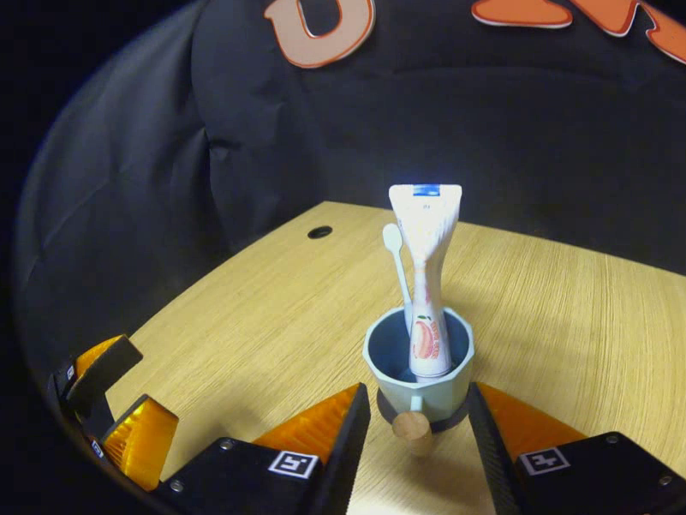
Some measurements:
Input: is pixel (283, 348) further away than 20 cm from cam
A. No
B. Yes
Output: B.
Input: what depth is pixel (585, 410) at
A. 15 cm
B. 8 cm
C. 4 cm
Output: A.
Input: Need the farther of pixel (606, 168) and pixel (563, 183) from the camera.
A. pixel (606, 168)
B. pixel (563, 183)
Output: B.
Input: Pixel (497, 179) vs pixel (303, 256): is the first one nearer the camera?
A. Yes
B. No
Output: A.
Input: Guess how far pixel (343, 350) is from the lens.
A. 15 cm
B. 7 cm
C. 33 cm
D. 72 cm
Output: C.
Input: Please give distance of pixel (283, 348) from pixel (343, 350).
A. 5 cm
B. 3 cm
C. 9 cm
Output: C.
